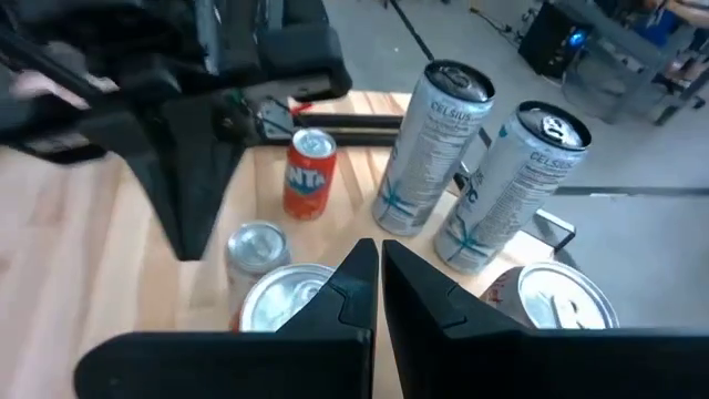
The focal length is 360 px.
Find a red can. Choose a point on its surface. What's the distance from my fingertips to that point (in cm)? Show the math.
Where the fingertips would meet: pixel (387, 256), depth ≈ 10.9 cm
Red can: pixel (311, 151), depth ≈ 44.7 cm
Forward = object depth − fingertip depth = 44.7 − 10.9 = 33.8 cm
Right of the fingertips ≈ -6.1 cm
Down from the fingertips ≈ -7.3 cm
Total distance = √(forward² + right² + down²) = √(33.8² + (-6.1)² + (-7.3)²) = 35.1 cm
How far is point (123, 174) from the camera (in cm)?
51.7
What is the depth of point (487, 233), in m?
0.287
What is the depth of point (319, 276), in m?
0.167
